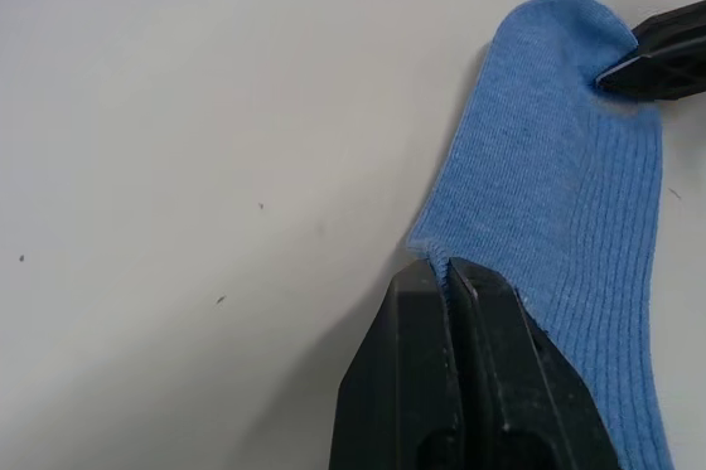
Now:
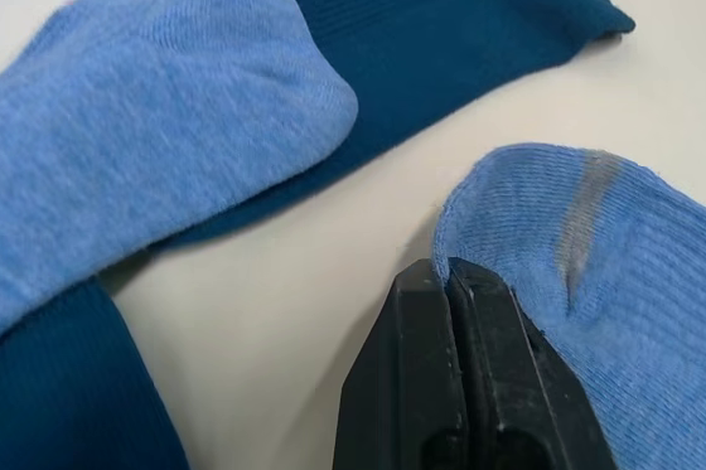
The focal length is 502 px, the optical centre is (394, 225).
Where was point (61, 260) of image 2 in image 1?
out of view
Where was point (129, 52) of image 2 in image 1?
out of view
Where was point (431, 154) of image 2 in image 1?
out of view
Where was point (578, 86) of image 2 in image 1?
out of view
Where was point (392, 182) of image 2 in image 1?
out of view
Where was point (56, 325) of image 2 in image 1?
out of view
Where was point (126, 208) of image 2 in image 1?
out of view
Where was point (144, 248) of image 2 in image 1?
out of view
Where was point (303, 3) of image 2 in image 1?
out of view
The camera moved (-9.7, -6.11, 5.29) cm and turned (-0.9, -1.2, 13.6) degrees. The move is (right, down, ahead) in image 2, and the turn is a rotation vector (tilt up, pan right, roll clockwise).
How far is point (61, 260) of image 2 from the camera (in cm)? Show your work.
Match in image 1: out of view, so can't triangulate
Depth ≈ 9.2 cm
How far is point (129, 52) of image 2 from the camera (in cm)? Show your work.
Match in image 1: out of view, so can't triangulate
Depth ≈ 11.8 cm
